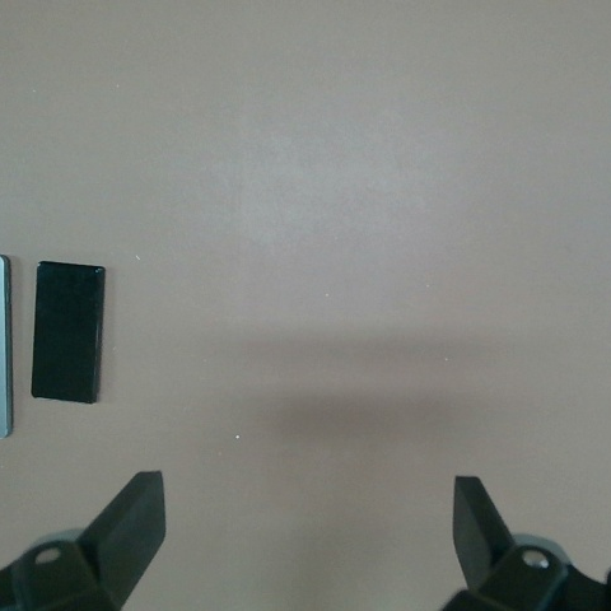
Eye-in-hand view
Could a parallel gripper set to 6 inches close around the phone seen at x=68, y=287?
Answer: yes
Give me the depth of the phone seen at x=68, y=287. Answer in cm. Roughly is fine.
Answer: I'd say 55 centimeters.
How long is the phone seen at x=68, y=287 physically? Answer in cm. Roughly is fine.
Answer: It's 16 centimeters long.
